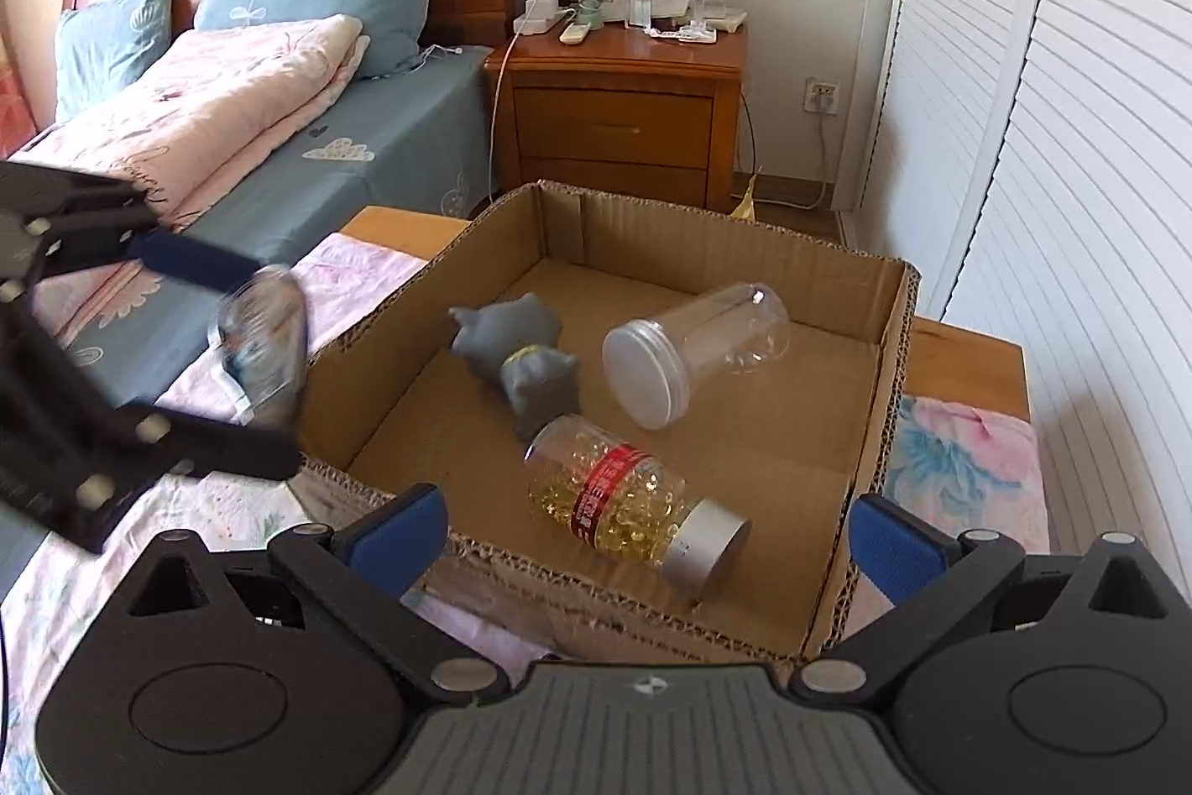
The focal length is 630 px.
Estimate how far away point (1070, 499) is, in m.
0.412
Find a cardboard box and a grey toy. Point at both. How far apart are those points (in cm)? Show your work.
Cardboard box: pixel (786, 441), depth ≈ 31.4 cm
Grey toy: pixel (505, 343), depth ≈ 31.0 cm
Difference across the image ≈ 15.1 cm
Depth difference = 31.4 − 31.0 = 0.4 cm
Straight-line distance = √(difference across the image² + depth difference²) = √(15.1² + 0.4²) = 15.1 cm
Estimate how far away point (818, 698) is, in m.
0.052
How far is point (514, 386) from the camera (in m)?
0.289
